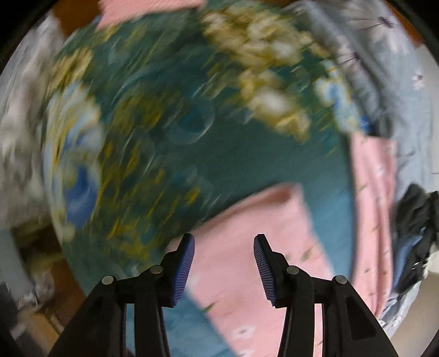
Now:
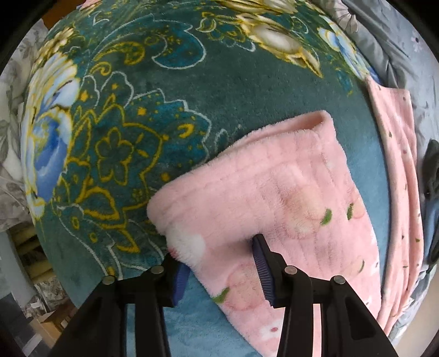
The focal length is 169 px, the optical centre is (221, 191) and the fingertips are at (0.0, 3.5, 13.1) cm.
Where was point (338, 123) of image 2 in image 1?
[311, 185]
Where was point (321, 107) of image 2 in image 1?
[298, 173]
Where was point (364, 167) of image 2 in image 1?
[330, 218]
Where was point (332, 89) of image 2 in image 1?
[313, 152]
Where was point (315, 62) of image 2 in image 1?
[303, 124]
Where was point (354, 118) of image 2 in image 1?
[328, 177]
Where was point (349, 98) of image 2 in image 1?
[327, 159]
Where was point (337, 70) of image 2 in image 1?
[322, 131]
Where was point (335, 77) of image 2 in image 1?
[318, 139]
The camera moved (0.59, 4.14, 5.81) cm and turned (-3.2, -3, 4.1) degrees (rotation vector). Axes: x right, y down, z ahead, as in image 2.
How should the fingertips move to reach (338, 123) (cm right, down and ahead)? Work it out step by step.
Match in image 1: (311, 185)
Lens distortion: too large to triangulate
Estimated depth ≈ 14.3 cm
Right of the camera ≈ 13.1 cm
Down from the camera ≈ -7.6 cm
Offset = (right, down, depth) - fingertips = (13.1, -7.6, 14.3) - (0.0, 3.5, 13.1) = (13.1, -11.1, 1.2) cm
Between the fingers? no
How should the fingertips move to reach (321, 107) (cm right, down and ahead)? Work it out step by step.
Match in image 1: (298, 173)
Lens distortion: too large to triangulate
Estimated depth ≈ 13.8 cm
Right of the camera ≈ 10.5 cm
Down from the camera ≈ -8.7 cm
Offset = (right, down, depth) - fingertips = (10.5, -8.7, 13.8) - (0.0, 3.5, 13.1) = (10.5, -12.2, 0.7) cm
Between the fingers? no
